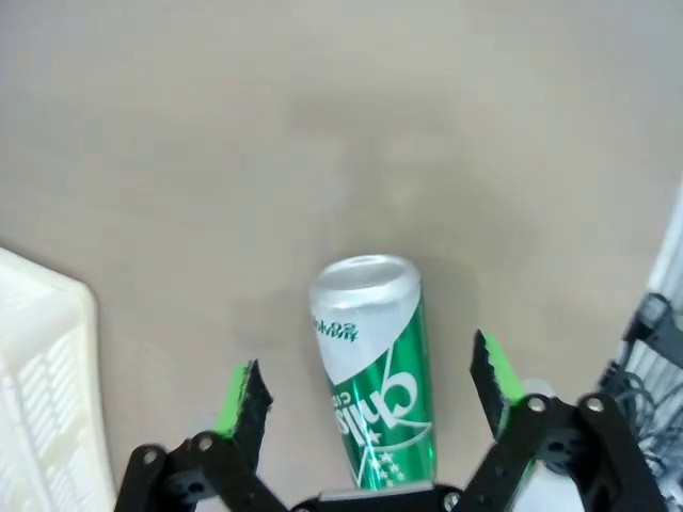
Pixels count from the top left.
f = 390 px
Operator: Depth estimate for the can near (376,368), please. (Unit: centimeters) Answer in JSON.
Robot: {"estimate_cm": 16.1}
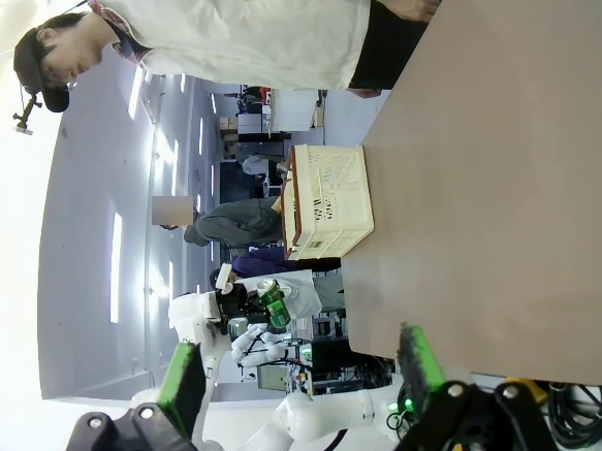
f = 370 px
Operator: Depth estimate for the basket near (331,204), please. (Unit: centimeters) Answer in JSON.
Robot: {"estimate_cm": 96.1}
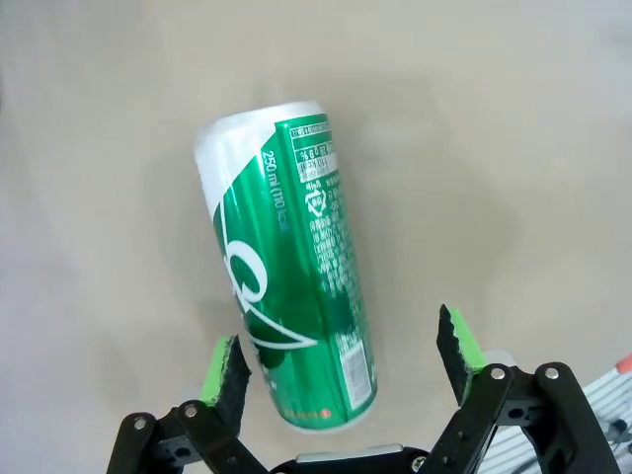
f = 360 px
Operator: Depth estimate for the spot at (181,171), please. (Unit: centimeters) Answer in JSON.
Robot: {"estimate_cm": 15.7}
